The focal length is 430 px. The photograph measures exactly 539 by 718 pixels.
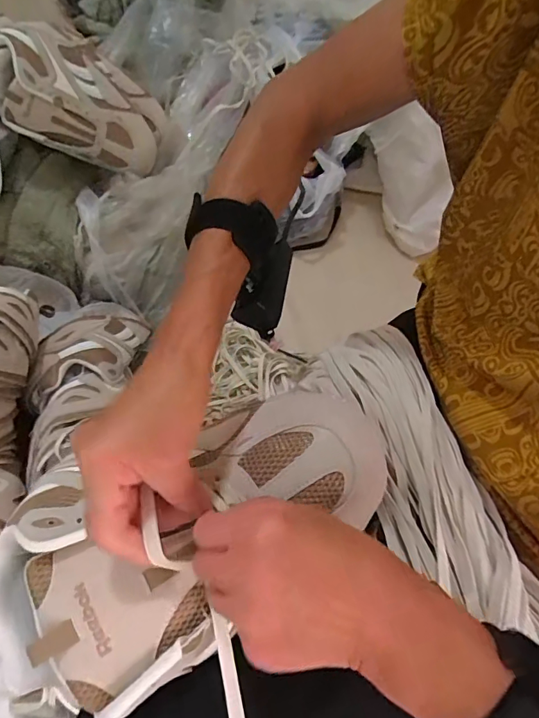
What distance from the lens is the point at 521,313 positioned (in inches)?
10.93

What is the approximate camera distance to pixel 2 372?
20.85 inches

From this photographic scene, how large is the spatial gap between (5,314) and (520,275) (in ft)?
1.81

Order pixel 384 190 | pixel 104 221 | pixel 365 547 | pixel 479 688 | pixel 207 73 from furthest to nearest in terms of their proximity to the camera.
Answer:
pixel 384 190 > pixel 207 73 > pixel 104 221 > pixel 365 547 > pixel 479 688

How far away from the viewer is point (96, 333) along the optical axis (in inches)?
24.87

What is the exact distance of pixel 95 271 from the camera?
0.70 metres

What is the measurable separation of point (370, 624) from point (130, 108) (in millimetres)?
745

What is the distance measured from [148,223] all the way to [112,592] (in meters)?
0.60

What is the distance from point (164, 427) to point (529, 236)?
22.6cm

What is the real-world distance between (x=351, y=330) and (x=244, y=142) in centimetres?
64.3

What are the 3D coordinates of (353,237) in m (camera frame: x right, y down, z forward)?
(0.165, -0.245, 0.860)

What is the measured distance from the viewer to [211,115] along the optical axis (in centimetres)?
68.5

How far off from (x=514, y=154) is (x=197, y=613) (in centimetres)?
31.8

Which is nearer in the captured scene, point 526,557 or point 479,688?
point 479,688

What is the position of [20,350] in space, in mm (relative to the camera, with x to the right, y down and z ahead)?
(-331, -12, 558)

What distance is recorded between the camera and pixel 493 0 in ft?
0.69

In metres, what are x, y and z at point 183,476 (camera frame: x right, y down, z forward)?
(-0.046, 0.061, 0.226)

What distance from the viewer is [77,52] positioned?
1.972 feet

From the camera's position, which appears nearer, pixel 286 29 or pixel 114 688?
pixel 114 688

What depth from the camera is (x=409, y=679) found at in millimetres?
191

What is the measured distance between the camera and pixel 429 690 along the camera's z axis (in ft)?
0.62

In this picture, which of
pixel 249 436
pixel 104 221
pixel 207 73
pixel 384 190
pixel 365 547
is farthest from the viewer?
pixel 384 190
